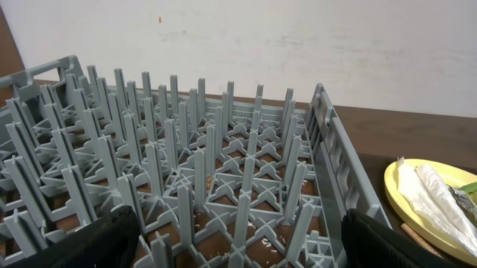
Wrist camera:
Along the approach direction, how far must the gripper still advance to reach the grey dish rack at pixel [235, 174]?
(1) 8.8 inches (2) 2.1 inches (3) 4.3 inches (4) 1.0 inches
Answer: (1)
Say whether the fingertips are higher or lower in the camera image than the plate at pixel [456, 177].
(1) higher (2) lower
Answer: (2)
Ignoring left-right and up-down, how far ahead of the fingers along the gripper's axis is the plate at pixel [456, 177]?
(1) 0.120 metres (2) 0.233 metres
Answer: (2)
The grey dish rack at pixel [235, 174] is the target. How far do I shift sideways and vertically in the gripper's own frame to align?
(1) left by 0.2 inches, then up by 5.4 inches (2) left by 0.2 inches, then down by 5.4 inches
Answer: (2)
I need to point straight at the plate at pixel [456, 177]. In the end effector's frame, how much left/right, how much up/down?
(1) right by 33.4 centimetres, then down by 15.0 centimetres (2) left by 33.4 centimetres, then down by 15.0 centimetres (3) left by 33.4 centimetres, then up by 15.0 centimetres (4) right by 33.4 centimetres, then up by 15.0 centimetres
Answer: (1)
